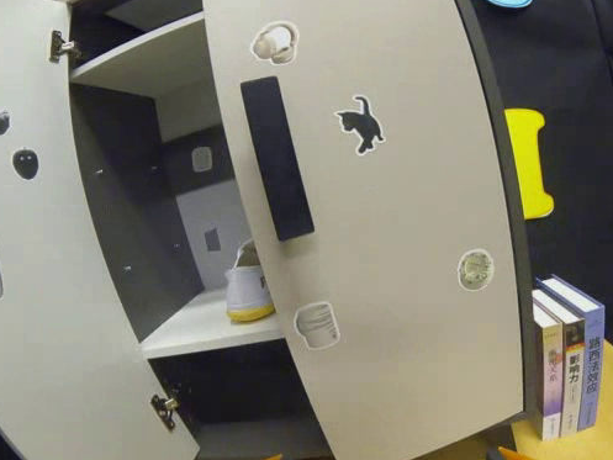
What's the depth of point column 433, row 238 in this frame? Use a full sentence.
Looking through the camera, point column 433, row 238 is about 36.7 cm away.
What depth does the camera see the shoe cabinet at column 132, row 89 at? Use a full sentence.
The shoe cabinet at column 132, row 89 sits 59.5 cm from the camera.
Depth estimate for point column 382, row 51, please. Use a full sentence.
Looking through the camera, point column 382, row 51 is about 34.3 cm away.
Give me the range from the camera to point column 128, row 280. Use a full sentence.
Looking through the camera, point column 128, row 280 is about 51.8 cm away.
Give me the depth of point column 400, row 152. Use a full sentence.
The distance from the camera to point column 400, row 152 is 35.6 cm.
